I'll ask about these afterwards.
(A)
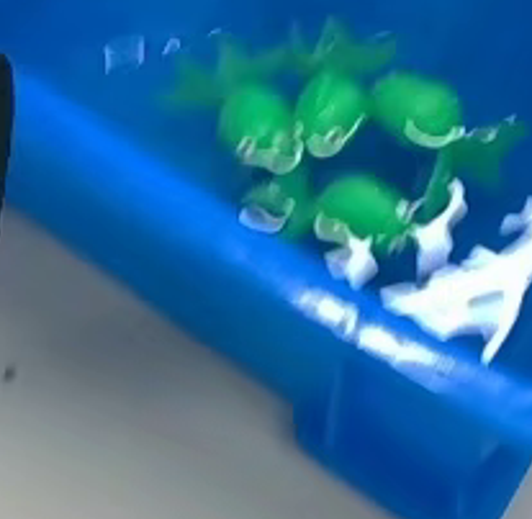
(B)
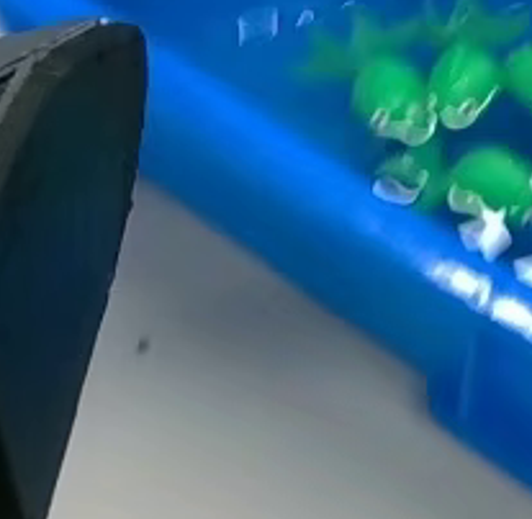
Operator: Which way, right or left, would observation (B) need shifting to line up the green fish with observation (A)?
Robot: Left.
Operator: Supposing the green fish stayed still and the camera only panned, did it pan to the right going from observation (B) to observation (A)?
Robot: Yes.
